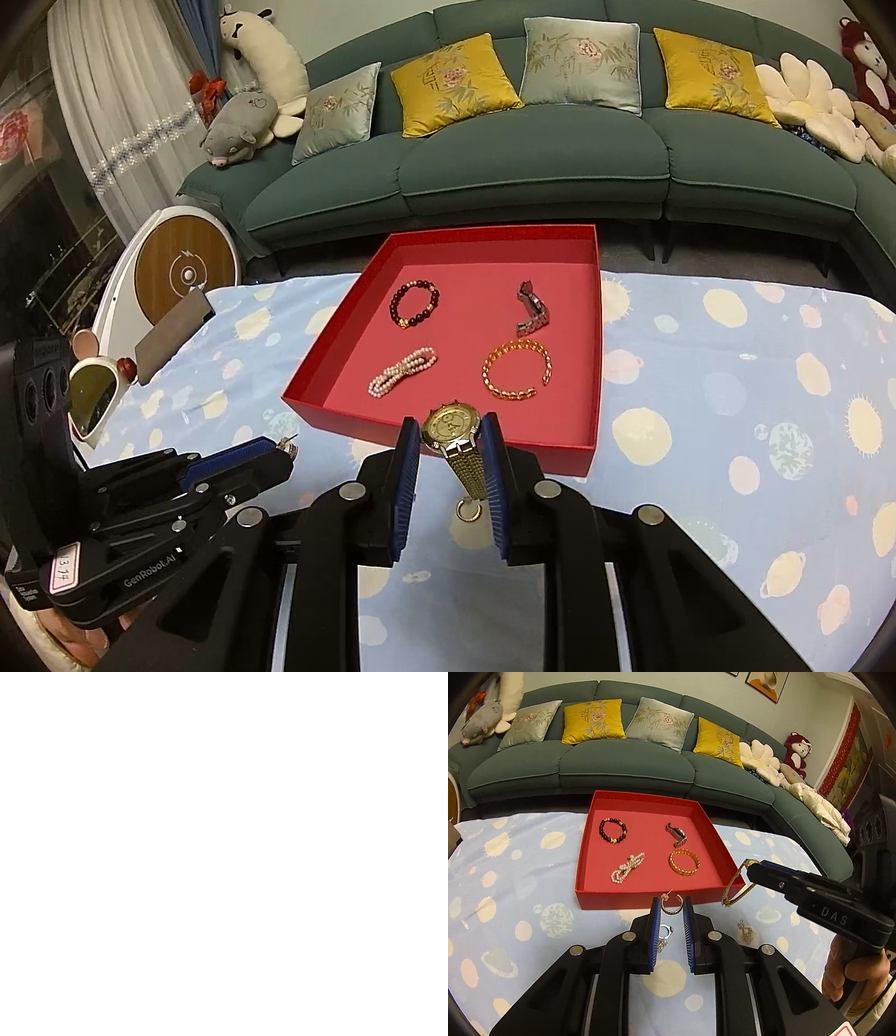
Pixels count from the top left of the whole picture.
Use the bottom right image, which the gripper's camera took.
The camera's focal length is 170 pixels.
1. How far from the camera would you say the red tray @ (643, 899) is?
21 centimeters.
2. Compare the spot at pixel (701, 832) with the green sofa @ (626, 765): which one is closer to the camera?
The spot at pixel (701, 832).
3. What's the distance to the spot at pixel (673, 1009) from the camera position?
15 centimeters.
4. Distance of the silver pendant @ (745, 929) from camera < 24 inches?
Yes.
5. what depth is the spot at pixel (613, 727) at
82 centimeters.
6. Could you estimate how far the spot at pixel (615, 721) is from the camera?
82 centimeters.
